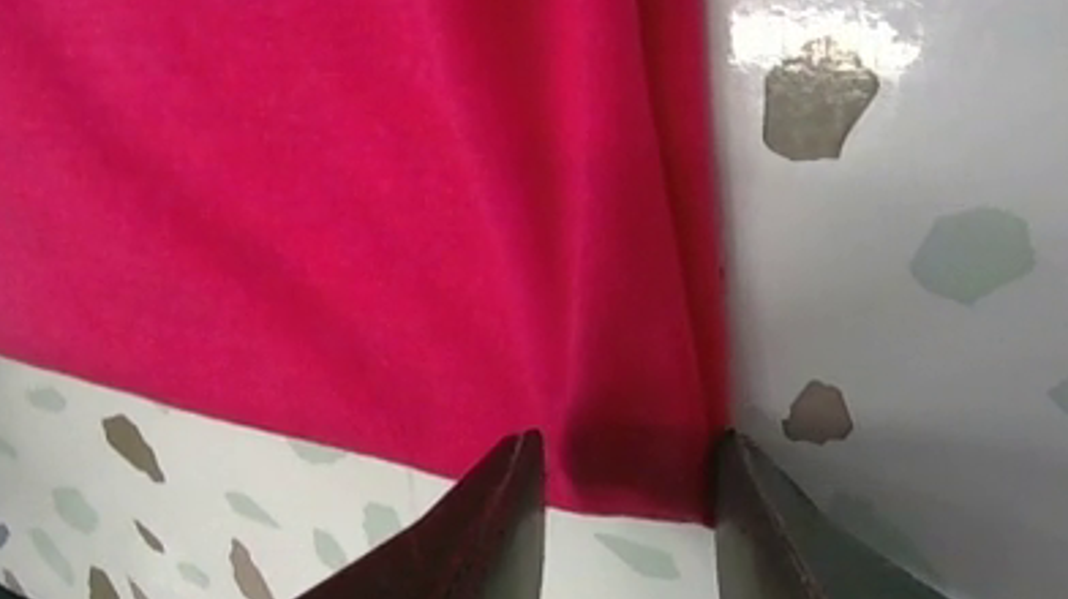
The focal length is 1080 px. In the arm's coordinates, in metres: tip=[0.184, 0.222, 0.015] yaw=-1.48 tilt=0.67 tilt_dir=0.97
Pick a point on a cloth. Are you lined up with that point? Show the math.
Cloth: pixel (224, 23)
Going straight down, the gripper lands at: (627, 461)
Error right in the picture ≈ -0.062 m
Error up in the picture ≈ 0.055 m
Picture right, in the arm's axes = (cos(yaw), sin(yaw)) = (cos(-1.48), sin(-1.48)) = (0.091, -0.996)
Picture up, in the arm's axes = (-sin(yaw), cos(yaw)) = (0.996, 0.091)
Move = error right × picture right + error up × picture up = -0.062 × (0.091, -0.996) + 0.055 × (0.996, 0.091) = (0.049, 0.067) m
New position = tip + move = (0.184, 0.222) + (0.049, 0.067) = (0.233, 0.289) m
Distance to move = √(0.049² + 0.067²) = 0.083 m
Lined up (within 0.02 m)? 0.083 ≥ 0.02, so no
